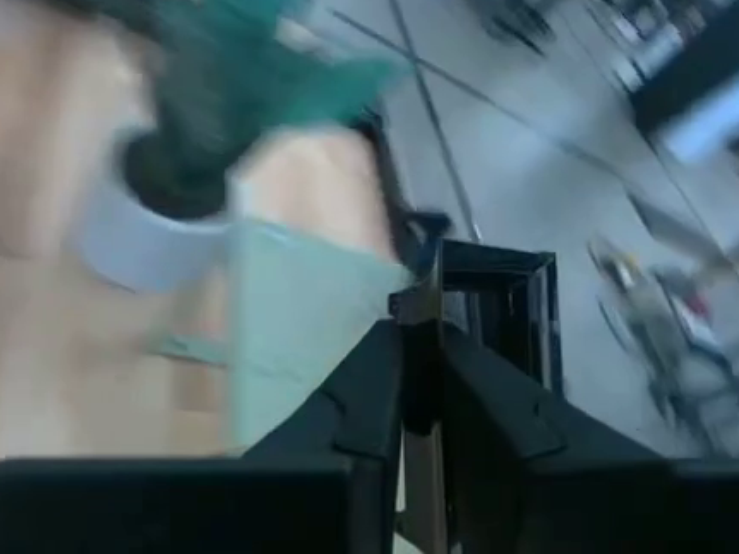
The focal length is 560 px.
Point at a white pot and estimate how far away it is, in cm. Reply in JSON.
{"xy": [150, 252], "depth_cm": 34.9}
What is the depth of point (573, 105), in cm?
435.3
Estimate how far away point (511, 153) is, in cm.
311.7
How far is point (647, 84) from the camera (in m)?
4.172
